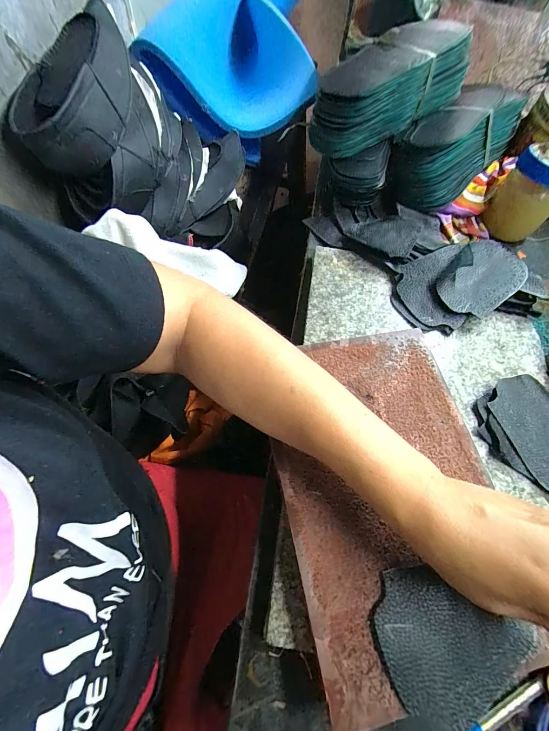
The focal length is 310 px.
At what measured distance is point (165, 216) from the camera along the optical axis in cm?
64.2

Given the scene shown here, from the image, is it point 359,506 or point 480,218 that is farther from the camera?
point 480,218

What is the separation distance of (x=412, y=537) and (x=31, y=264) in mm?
261

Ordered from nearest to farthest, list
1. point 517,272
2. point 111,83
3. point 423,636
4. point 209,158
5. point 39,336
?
1. point 39,336
2. point 423,636
3. point 517,272
4. point 111,83
5. point 209,158

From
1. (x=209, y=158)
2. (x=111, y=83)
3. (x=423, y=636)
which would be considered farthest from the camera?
(x=209, y=158)

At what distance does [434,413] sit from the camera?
0.293 m

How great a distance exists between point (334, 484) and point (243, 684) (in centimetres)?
16.1

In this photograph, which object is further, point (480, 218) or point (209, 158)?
point (209, 158)

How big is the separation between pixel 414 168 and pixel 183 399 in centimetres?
47.9

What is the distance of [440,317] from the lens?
1.172ft

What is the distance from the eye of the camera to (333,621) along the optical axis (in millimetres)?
222

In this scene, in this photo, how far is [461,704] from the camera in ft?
0.679

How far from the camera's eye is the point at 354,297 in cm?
37.0

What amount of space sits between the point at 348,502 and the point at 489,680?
141 millimetres

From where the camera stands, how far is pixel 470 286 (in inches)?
14.13

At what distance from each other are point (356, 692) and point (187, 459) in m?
0.365

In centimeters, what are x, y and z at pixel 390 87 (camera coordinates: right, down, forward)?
(13.7, -33.0, 36.8)

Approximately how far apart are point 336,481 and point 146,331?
0.191m

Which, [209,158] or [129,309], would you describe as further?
[209,158]

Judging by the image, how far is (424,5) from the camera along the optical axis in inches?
21.65

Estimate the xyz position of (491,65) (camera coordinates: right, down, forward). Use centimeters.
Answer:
(37.2, -51.5, 53.3)

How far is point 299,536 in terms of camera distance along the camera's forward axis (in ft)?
0.798

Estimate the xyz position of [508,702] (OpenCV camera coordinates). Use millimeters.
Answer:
(180, 259, 239)
